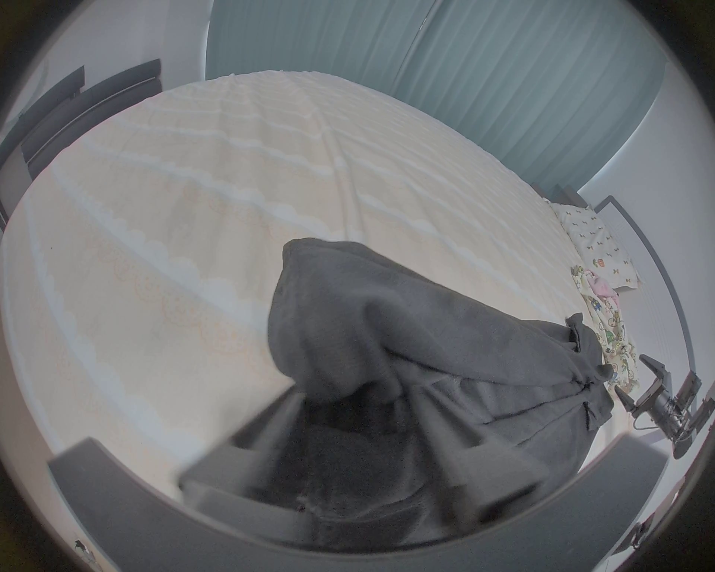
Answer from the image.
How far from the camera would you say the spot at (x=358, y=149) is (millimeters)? 229mm
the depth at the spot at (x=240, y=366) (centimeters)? 8.1cm
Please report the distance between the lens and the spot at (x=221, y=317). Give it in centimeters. 8.8cm
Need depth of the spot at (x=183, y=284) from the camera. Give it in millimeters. 88mm
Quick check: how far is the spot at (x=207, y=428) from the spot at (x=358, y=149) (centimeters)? 30.9cm
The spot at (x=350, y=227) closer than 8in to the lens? yep
